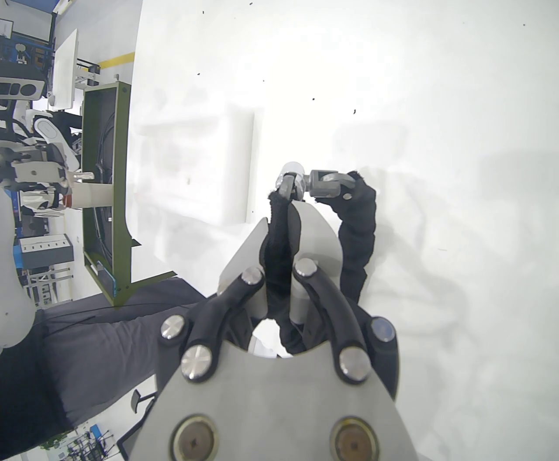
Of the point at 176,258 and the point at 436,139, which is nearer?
the point at 436,139

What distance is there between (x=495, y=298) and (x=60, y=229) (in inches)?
228.03

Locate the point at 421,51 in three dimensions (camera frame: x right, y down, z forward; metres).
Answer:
(0.126, -0.154, 0.175)

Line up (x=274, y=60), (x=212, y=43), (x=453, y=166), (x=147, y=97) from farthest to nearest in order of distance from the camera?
(x=147, y=97) → (x=212, y=43) → (x=274, y=60) → (x=453, y=166)

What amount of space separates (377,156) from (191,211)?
0.252 metres

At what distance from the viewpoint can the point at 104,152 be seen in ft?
2.422

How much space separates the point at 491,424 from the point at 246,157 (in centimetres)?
39.1

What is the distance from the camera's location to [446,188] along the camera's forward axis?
0.177 meters

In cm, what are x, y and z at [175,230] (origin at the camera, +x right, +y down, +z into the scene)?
(-21.1, 1.6, 42.2)

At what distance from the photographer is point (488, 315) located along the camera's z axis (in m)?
0.168

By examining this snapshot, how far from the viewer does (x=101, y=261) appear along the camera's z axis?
0.793 metres

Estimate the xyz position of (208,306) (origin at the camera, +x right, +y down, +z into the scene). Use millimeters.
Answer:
(-26, 30, 75)

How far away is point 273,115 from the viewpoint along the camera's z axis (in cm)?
26.5

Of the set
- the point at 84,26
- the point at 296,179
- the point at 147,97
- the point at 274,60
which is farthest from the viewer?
the point at 84,26

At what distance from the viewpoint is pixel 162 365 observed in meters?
0.062

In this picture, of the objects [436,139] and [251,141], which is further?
[251,141]

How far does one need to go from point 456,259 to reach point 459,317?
0.053 meters

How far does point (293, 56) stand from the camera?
24.1 centimetres

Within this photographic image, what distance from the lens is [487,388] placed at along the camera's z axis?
0.171 meters

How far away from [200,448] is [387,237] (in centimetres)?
21.0

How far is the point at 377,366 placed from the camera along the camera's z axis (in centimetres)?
5.9

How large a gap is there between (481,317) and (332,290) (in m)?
0.189

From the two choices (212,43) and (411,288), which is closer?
(411,288)
